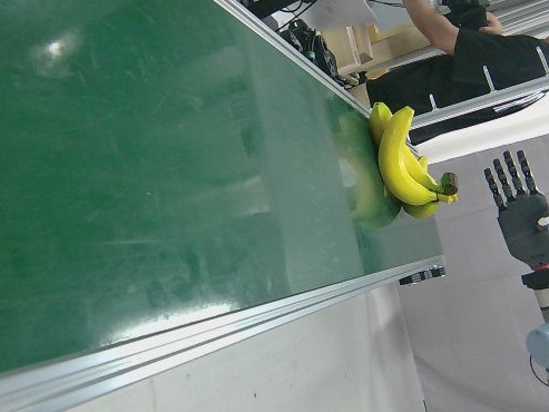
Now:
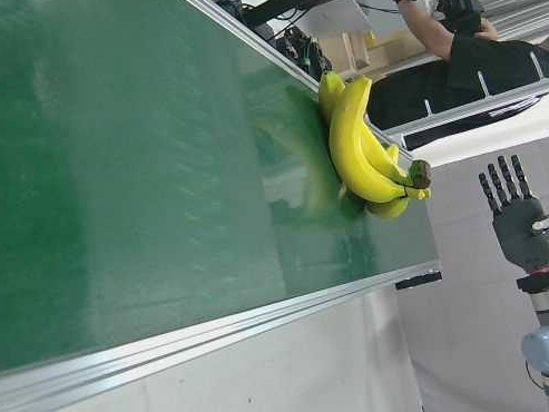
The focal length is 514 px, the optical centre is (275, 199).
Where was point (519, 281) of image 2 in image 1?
[524, 277]
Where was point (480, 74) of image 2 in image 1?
[485, 68]
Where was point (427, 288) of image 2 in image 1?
[430, 284]
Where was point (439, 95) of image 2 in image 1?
[443, 89]
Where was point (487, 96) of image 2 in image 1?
[492, 91]
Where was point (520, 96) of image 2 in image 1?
[525, 91]
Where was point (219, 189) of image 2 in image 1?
[233, 184]
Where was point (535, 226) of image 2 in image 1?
[540, 222]
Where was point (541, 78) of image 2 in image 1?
[547, 73]
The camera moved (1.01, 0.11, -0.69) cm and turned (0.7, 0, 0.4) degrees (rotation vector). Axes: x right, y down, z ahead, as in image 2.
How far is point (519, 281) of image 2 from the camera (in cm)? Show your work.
In image 1: (524, 277)
Lens distortion: small
Without the rotation = (524, 277) rotated by (-0.7, 0, -0.4) degrees = (525, 282)
Shift in x = 525 - 519 = 6 px, too small to triangulate
Estimated depth ~ 112.9 cm
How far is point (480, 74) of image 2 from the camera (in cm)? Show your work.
In image 1: (485, 68)
Lens distortion: small
Without the rotation = (485, 68) rotated by (-0.7, 0, -0.4) degrees = (483, 73)
Shift in x = 483 - 480 = 3 px, too small to triangulate
Estimated depth ~ 164.0 cm
